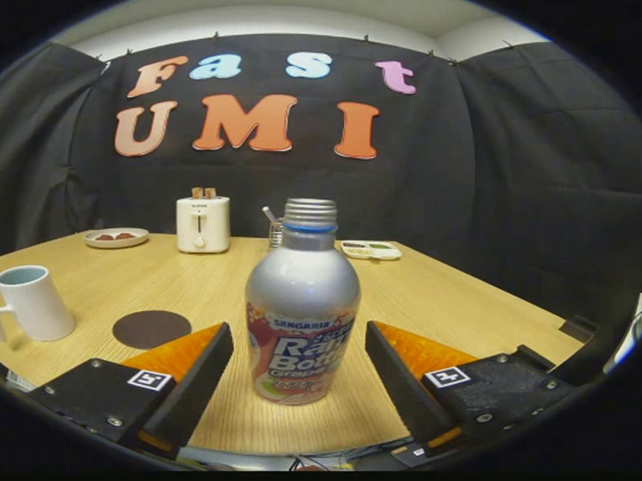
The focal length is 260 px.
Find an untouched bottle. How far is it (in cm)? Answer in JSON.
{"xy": [303, 290], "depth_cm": 14.2}
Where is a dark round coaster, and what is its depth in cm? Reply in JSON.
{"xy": [146, 328], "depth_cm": 27.2}
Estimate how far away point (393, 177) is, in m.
0.970
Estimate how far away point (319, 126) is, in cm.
94.0
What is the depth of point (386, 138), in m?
0.944
